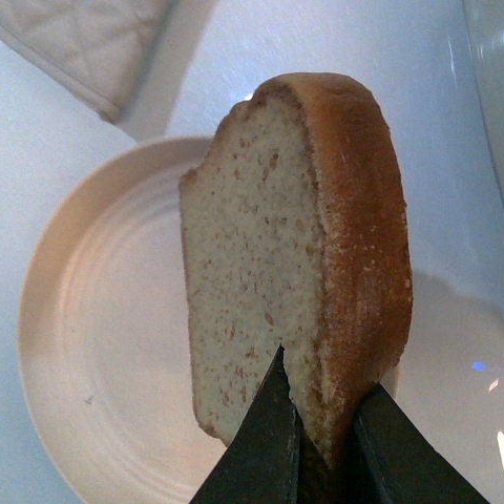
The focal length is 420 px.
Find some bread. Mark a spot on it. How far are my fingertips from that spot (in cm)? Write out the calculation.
Where the fingertips would meet: pixel (313, 350), depth ≈ 10.0 cm
Bread: pixel (293, 217), depth ≈ 8.7 cm
Forward = object depth - fingertip depth = 8.7 - 10.0 = -1.3 cm
Right of the fingertips ≈ -0.5 cm
Down from the fingertips ≈ -3.1 cm
Distance = √(forward² + right² + down²) = √((-1.3)² + (-0.5)² + (-3.1)²) = 3.4 cm
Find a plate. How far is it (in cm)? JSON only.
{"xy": [104, 347], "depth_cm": 26.3}
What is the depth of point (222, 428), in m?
0.143
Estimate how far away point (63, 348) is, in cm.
26.7
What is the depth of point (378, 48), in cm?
23.2
